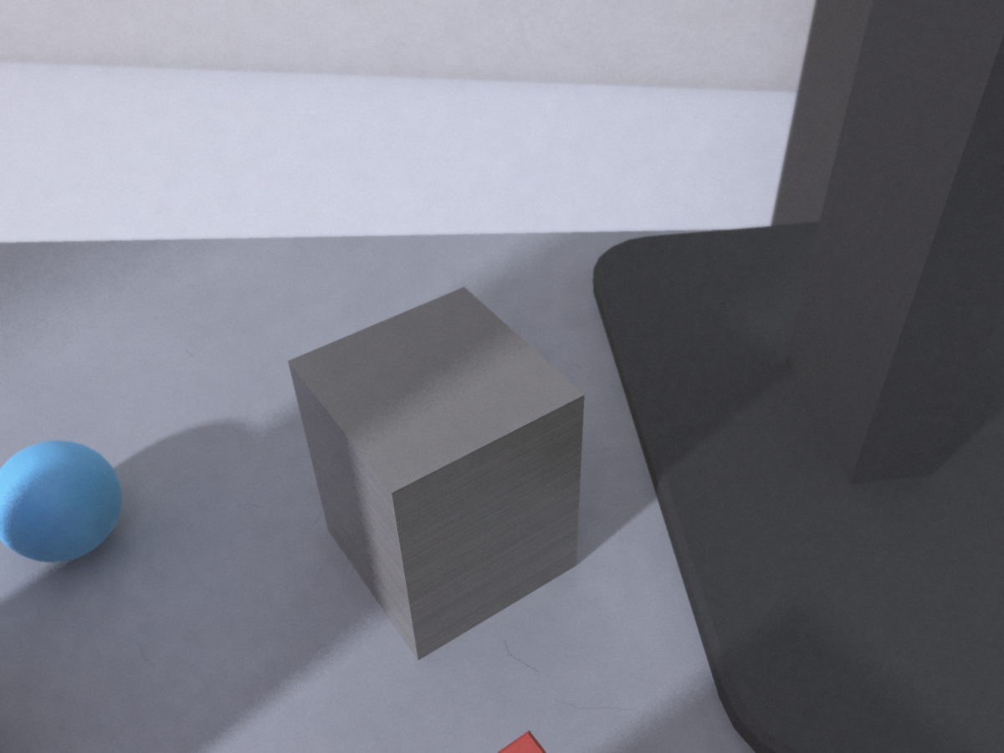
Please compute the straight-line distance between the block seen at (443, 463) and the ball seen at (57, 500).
11.7 centimeters.
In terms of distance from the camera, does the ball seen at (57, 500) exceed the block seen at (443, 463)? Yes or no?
Yes.
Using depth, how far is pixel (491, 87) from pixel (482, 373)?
253.4 centimeters.
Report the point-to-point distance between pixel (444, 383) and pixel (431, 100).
247.6 centimeters.
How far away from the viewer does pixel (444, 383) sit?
22.4 centimeters.
